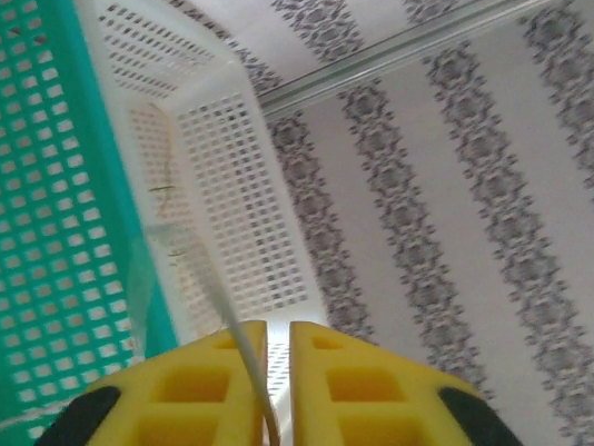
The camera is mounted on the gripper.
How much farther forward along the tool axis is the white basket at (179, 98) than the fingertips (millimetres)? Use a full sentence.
Depth-wise, along the approach, the white basket at (179, 98) lies in front of the fingers by 427 mm.
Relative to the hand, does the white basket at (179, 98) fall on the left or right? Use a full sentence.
With the gripper as reference, the white basket at (179, 98) sits to the left.
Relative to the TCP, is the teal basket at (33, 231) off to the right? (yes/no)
No.
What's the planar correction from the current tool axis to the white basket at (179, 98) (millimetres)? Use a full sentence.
To center the white basket at (179, 98) on the tool axis, the gripper moves 114 mm to the left and 63 mm down.
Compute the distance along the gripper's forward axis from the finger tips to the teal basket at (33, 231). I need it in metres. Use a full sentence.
The axial distance from the jaws to the teal basket at (33, 231) is 0.140 m.
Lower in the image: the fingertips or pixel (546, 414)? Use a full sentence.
In the image, pixel (546, 414) appears lower than the fingertips.
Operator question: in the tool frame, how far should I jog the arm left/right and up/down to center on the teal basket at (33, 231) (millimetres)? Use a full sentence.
Aligning the claw with the teal basket at (33, 231) in gripper coordinates takes 139 mm to the left and 62 mm down.
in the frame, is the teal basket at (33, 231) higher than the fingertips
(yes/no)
Yes.
